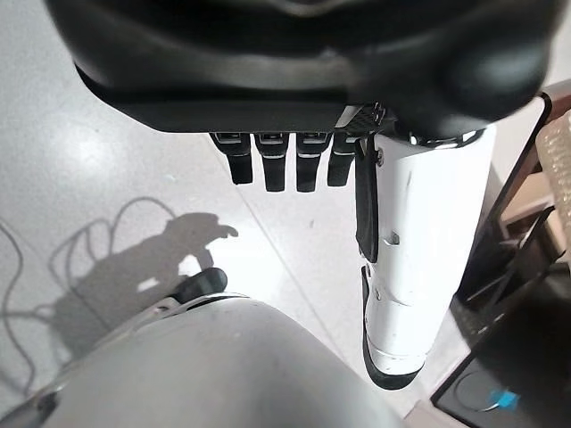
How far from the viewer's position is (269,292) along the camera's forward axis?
0.58 m

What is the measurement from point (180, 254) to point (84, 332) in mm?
203

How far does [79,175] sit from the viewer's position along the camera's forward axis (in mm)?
497

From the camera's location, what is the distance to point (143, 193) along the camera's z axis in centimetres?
52.2

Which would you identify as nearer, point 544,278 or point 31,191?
point 31,191

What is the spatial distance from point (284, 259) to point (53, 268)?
0.40 m

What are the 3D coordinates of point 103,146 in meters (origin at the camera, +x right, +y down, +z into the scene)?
(-0.328, -0.110, 0.507)

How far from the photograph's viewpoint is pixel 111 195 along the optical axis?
1.669 feet

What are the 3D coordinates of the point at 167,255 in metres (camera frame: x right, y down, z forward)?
(-0.228, 0.085, 0.532)

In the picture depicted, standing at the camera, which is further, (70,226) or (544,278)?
(544,278)

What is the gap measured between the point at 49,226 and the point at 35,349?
0.21 meters

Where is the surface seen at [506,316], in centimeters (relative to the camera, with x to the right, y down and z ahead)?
(51.3, 25.7, 68.2)

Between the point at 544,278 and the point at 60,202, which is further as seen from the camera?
the point at 544,278

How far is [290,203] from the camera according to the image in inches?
23.43

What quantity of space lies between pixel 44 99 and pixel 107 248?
0.27 meters

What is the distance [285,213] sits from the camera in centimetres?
59.1

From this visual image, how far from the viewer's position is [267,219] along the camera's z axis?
1.896 ft

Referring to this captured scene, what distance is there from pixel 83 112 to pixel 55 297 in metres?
0.32

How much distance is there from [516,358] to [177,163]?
797 mm

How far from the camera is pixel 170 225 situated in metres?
0.53

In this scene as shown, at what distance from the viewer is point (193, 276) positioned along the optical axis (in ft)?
1.78
